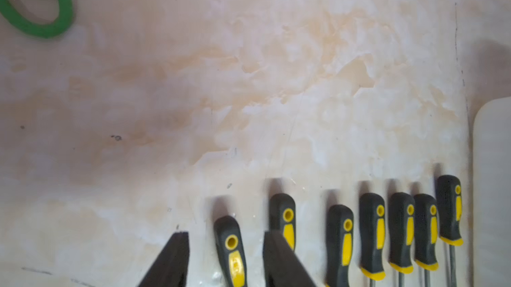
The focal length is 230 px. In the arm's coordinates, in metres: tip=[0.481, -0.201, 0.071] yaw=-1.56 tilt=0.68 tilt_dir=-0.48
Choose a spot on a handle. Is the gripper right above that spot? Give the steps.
Handle: pixel (227, 228)
Going straight down, the gripper lands at: (194, 208)
Error right in the image ≈ 0.017 m
Error up in the image ≈ -0.009 m
Image right, in the arm's axes = (cos(yaw), sin(yaw)) = (cos(-1.56), sin(-1.56)) = (0.011, -1.000)
Image up, in the arm's axes = (-sin(yaw), cos(yaw)) = (1.000, 0.011)
Move = error right · image right + error up · image up = 0.017 · (0.011, -1.000) + (-0.009) · (1.000, 0.011) = (-0.009, -0.017) m
Goal = tip + move = (0.481, -0.201) + (-0.009, -0.017) = (0.472, -0.218) m
Distance to move = √((-0.009)² + (-0.017)²) = 0.019 m
Lined up (within 0.02 m)? 0.019 < 0.02, so yes
